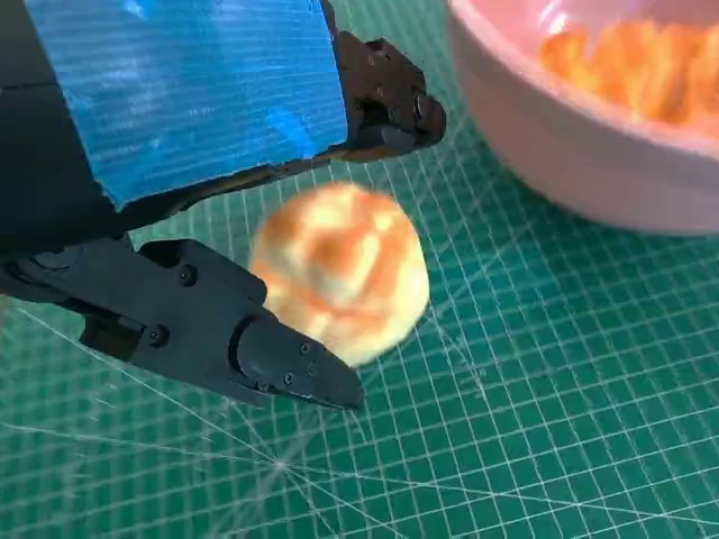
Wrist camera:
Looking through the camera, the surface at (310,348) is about four inches away.
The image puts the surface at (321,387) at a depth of four inches.
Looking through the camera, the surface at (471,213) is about nine inches away.
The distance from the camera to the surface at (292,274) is seven inches.
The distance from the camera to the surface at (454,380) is seven inches.
